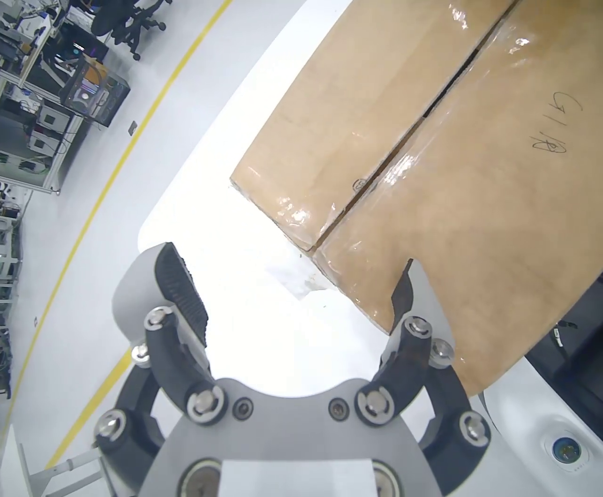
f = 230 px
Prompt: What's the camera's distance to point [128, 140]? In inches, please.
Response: Roughly 75.7 in.

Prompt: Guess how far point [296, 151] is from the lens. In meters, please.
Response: Its depth is about 0.184 m.

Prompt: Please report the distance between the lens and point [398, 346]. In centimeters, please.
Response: Point [398, 346] sits about 7.9 cm away.

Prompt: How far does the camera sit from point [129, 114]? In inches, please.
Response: It's 78.2 in away.

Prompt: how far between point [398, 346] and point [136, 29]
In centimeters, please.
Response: Roughly 331.3 cm.

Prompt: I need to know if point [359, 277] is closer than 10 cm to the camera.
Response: no

